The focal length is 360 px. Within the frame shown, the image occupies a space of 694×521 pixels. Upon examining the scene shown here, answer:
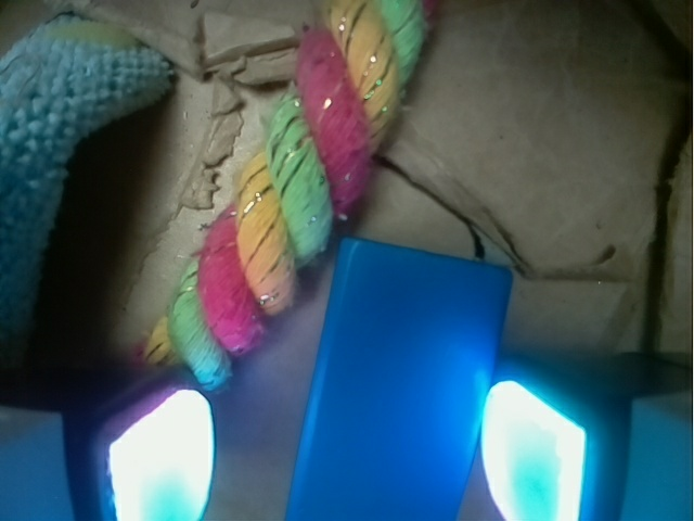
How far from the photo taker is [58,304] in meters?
0.076

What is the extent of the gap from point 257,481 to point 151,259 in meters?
0.055

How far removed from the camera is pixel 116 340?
0.077m

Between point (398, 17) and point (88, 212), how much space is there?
0.237 feet

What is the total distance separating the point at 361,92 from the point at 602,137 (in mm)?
52

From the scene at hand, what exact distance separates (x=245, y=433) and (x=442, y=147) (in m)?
0.075

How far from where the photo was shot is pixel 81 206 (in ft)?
0.241

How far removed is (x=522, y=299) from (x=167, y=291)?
0.077 m

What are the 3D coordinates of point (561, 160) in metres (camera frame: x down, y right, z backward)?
(-0.022, 0.048, -0.071)

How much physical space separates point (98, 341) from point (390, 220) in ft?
0.228

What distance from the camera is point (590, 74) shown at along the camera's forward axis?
0.070 meters

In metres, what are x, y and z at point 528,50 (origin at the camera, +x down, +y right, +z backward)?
(-0.045, 0.041, -0.070)

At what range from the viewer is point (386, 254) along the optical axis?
0.066 metres

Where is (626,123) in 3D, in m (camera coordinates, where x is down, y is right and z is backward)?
(-0.030, 0.063, -0.070)

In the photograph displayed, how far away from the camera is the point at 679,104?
0.070 metres

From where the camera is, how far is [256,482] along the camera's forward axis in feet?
0.263

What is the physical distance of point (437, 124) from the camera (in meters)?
0.072

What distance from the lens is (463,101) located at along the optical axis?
0.233 ft
